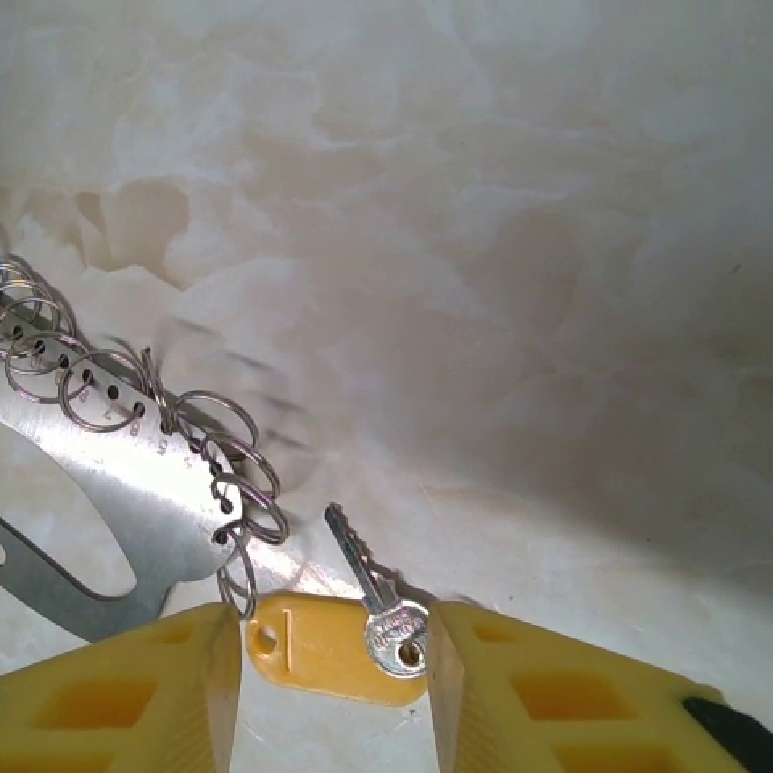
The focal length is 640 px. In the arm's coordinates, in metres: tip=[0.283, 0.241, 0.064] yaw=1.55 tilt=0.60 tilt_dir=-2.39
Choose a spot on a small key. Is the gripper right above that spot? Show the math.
Small key: at (396, 627)
Going straight down, the gripper lands at: (436, 543)
Error right in the image ~ -0.009 m
Error up in the image ~ -0.019 m
Image right, in the arm's axes = (cos(yaw), sin(yaw)) = (cos(1.55), sin(1.55)) = (0.021, 1.000)
Image up, in the arm's axes = (-sin(yaw), cos(yaw)) = (-1.000, 0.021)
Move = error right * image right + error up * image up = -0.009 * (0.021, 1.000) + (-0.019) * (-1.000, 0.021) = (0.019, -0.009) m
New position = tip + move = (0.283, 0.241) + (0.019, -0.009) = (0.302, 0.232) m
Distance to move = sqrt(0.019**2 + (-0.009)**2) = 0.021 m
Lined up (within 0.02 m)? 0.021 >= 0.02, so no
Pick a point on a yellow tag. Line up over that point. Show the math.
Yellow tag: at (306, 644)
Going straight down, the gripper lands at: (436, 543)
Error right in the image ~ -0.032 m
Error up in the image ~ -0.028 m
Image right, in the arm's axes = (cos(yaw), sin(yaw)) = (cos(1.55), sin(1.55)) = (0.021, 1.000)
Image up, in the arm's axes = (-sin(yaw), cos(yaw)) = (-1.000, 0.021)
Move = error right * image right + error up * image up = -0.032 * (0.021, 1.000) + (-0.028) * (-1.000, 0.021) = (0.027, -0.033) m
New position = tip + move = (0.283, 0.241) + (0.027, -0.033) = (0.310, 0.208) m
Distance to move = sqrt(0.027**2 + (-0.033)**2) = 0.043 m
Lined up already (within 0.02 m)? 0.043 >= 0.02, so no
